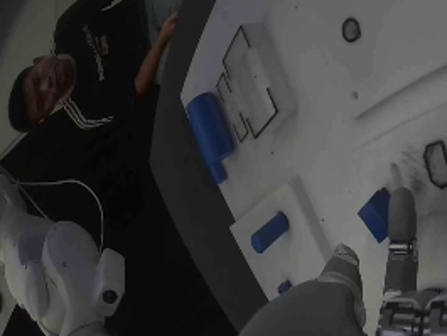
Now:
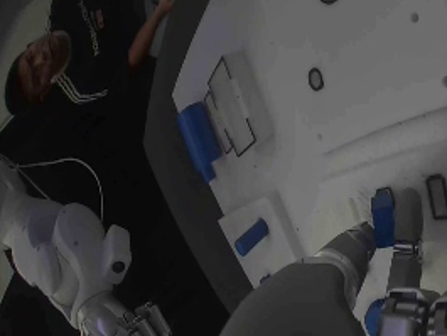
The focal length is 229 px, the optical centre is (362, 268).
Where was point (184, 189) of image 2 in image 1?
[193, 203]
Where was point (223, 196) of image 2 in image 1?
[235, 197]
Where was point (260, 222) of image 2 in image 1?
[279, 215]
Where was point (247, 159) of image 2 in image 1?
[264, 145]
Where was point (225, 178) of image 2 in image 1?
[238, 175]
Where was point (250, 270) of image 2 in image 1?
[265, 279]
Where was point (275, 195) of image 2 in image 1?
[297, 181]
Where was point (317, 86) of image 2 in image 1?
[353, 38]
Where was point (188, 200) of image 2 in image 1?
[196, 214]
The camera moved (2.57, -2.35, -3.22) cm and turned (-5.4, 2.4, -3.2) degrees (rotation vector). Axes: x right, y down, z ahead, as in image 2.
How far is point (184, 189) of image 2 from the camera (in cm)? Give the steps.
In image 1: (193, 203)
Lens distortion: too large to triangulate
Estimated depth ≈ 35.6 cm
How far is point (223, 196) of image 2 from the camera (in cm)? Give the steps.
In image 1: (235, 197)
Lens distortion: too large to triangulate
Estimated depth ≈ 27.4 cm
